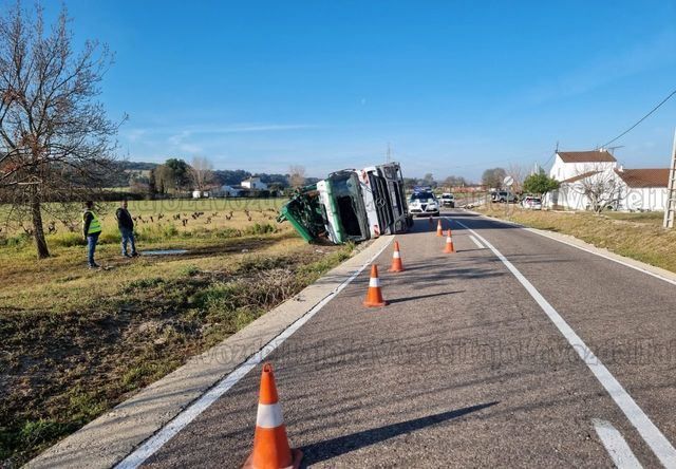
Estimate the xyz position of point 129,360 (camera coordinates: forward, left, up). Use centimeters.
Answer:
(542, 236, -143)

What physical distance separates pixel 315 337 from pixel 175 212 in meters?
45.8

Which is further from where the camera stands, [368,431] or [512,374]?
[512,374]

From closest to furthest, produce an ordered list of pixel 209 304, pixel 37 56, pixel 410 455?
pixel 410 455 < pixel 209 304 < pixel 37 56

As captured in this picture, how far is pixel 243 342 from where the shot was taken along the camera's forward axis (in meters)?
5.65

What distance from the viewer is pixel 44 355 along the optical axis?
5359mm

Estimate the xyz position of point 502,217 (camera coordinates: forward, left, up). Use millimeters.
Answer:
(38344, -13132, 1393)

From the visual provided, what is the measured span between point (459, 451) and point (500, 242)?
46.0 feet

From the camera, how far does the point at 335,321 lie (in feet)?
20.9

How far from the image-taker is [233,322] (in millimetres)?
6949

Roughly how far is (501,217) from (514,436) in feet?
122

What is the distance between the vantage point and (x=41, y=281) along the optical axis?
37.8ft

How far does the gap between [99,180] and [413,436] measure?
52.3 ft

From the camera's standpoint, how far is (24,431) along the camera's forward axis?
12.0 feet

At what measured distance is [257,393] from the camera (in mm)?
4062

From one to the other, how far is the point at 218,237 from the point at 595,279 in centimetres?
1881

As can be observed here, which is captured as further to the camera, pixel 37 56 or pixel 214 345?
pixel 37 56

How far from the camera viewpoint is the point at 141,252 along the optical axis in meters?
17.3

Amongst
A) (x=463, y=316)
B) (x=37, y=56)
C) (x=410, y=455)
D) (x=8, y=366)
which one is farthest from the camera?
(x=37, y=56)

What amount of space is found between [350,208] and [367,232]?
3.70 feet

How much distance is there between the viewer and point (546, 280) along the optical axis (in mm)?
8930

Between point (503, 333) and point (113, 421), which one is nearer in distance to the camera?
point (113, 421)

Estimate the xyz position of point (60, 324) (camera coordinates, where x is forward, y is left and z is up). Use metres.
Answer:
(6.32, 3.65, -1.19)
